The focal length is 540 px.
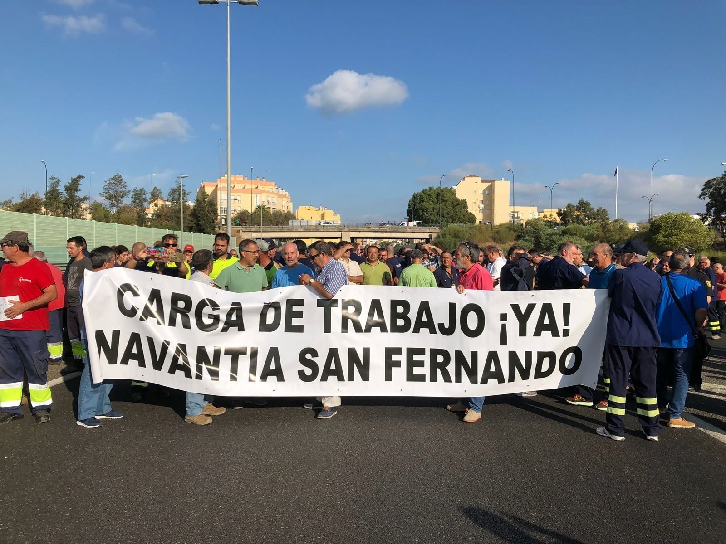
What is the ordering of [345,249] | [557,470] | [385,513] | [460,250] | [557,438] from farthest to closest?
[345,249] → [460,250] → [557,438] → [557,470] → [385,513]

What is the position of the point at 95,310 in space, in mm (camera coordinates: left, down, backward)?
(2790, 405, -5625)

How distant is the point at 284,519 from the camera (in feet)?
11.5

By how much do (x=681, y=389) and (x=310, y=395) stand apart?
391 centimetres

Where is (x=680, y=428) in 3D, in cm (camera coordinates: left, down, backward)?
(-332, 164, -563)

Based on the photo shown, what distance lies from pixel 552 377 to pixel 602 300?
0.99 metres

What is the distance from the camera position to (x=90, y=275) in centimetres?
562

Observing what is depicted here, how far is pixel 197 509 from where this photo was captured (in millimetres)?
3637

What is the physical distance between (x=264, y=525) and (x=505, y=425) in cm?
300

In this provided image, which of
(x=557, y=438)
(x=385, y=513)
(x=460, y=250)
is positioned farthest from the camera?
(x=460, y=250)

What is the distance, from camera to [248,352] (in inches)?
222

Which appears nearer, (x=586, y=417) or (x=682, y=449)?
(x=682, y=449)

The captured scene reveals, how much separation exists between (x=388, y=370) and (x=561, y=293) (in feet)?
6.78

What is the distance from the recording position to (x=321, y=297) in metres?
5.69

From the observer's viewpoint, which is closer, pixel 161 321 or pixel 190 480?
pixel 190 480

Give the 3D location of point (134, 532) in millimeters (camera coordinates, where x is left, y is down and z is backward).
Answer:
(1414, 1611, -3332)

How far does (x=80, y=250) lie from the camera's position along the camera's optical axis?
7.91 metres

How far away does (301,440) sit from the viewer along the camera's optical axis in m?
4.98

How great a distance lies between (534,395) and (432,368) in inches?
77.9

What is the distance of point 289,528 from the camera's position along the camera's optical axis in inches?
134

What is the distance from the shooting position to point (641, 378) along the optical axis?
5.23 metres

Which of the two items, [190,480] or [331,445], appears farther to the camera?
[331,445]

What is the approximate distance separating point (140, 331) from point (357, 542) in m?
3.46
